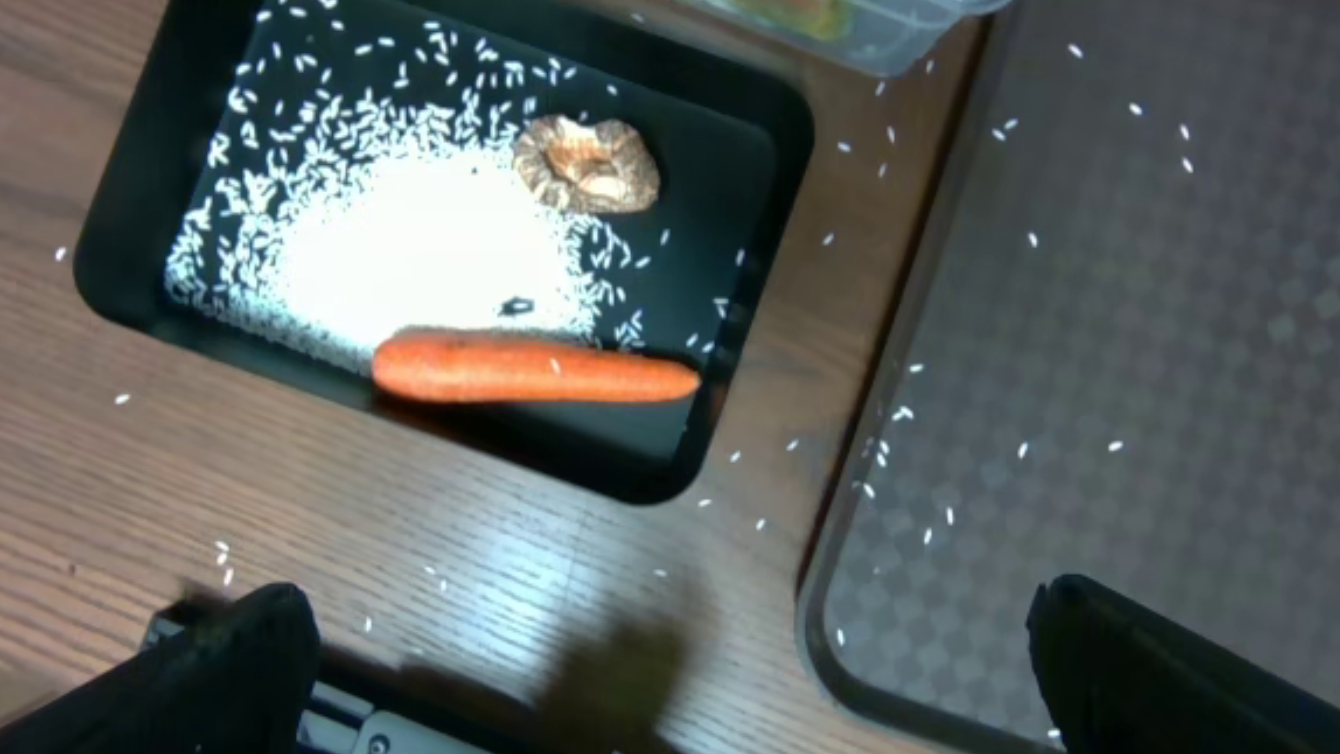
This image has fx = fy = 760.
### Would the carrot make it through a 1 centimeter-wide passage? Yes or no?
no

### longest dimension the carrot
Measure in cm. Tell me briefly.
Roughly 13.5 centimeters.

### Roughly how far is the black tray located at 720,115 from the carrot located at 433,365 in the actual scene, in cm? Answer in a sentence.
That's roughly 17.0 centimeters.

